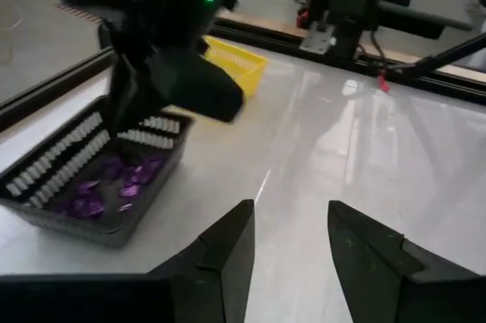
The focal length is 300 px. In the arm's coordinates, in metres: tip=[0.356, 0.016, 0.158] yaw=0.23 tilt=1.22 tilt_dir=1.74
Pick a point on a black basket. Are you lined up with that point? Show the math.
Black basket: pixel (35, 185)
Where the gripper would land if lowered straight down: below the image
Offset right in the image ≈ -0.194 m
Offset up in the image ≈ 0.110 m
Image right, in the arm's axes = (cos(yaw), sin(yaw)) = (cos(0.23), sin(0.23)) = (0.974, 0.228)
Image up, in the arm's axes = (-sin(yaw), cos(yaw)) = (-0.228, 0.974)
Move = offset right × image right + offset up × image up = -0.194 × (0.974, 0.228) + 0.110 × (-0.228, 0.974) = (-0.214, 0.063) m
Target = tip + move = (0.356, 0.016) + (-0.214, 0.063) = (0.142, 0.079) m
Distance to move = √((-0.214)² + 0.063²) = 0.223 m
Lined up (within 0.02 m)? 0.223 ≥ 0.02, so no
